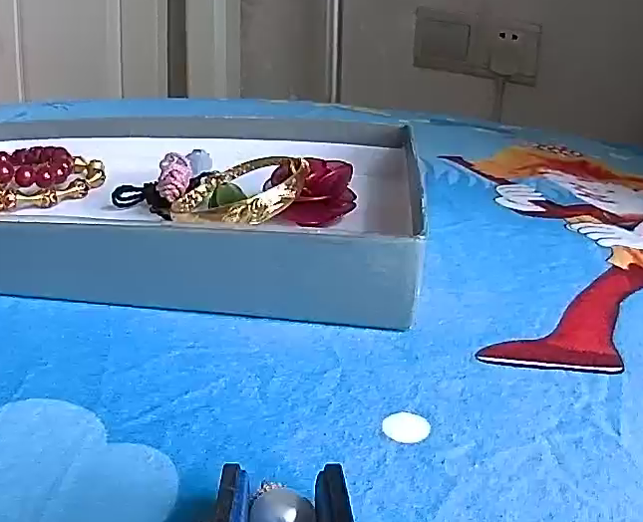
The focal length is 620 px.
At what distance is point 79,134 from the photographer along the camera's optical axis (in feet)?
1.18

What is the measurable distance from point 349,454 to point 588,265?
172 millimetres

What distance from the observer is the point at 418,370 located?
182 millimetres

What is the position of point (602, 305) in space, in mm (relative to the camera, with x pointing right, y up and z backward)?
(113, -15, -229)

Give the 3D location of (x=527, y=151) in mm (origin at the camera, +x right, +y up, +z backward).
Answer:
(159, 87, -454)

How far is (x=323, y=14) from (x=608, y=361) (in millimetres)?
797

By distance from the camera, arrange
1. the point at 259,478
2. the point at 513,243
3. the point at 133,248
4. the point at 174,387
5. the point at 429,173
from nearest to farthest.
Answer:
the point at 259,478 < the point at 174,387 < the point at 133,248 < the point at 513,243 < the point at 429,173

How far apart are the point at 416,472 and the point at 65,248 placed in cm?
13.7

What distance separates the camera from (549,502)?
0.433 feet

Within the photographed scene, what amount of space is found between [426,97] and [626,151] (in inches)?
15.16

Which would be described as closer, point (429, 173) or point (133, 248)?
point (133, 248)

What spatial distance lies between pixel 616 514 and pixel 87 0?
3.468 ft

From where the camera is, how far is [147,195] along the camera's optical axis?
11.40 inches

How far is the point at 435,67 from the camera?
0.85m

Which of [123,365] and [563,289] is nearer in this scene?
[123,365]

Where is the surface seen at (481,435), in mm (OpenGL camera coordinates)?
(43, -45, -154)

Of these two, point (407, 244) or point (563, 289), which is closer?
point (407, 244)

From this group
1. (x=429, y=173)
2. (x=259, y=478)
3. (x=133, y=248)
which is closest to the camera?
(x=259, y=478)

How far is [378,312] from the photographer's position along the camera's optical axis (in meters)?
0.20

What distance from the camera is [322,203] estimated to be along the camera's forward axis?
0.909 feet

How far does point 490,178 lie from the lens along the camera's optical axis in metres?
0.38

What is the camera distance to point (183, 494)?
130mm

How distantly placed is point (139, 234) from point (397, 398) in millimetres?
97
